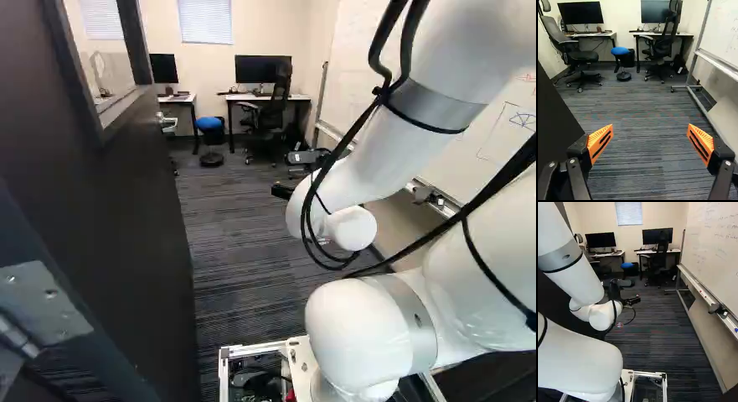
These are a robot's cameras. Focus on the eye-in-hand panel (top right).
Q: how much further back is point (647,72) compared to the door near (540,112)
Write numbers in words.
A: seven feet
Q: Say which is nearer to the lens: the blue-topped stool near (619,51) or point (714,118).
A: point (714,118)
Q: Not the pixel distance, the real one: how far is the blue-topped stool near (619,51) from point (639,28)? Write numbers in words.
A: three feet
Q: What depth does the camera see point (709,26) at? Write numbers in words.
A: four feet
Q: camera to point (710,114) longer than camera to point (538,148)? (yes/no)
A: yes
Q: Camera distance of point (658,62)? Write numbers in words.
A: seven feet
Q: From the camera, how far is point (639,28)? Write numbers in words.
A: eight feet
